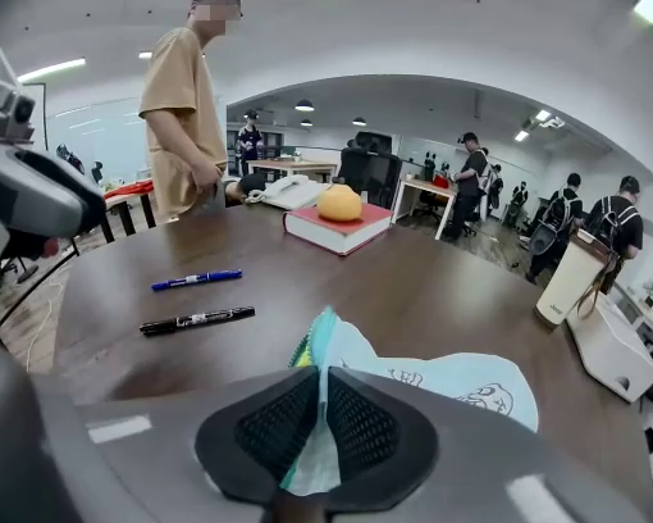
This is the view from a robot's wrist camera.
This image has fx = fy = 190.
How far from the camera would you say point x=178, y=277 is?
263 millimeters
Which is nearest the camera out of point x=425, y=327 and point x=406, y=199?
Point x=425, y=327
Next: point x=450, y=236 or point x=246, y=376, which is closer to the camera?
Point x=246, y=376
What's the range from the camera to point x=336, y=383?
90 millimeters
